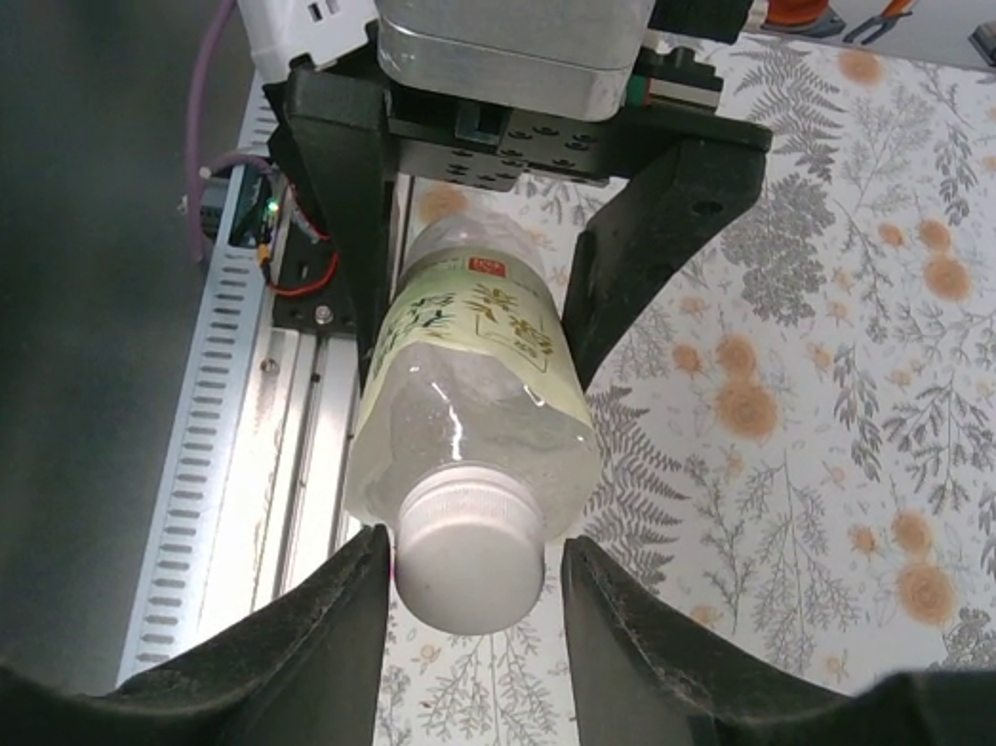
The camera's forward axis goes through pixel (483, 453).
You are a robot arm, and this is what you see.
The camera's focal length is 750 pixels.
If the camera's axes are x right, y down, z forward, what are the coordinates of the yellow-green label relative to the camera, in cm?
(-0.3, -4.1, 20.1)
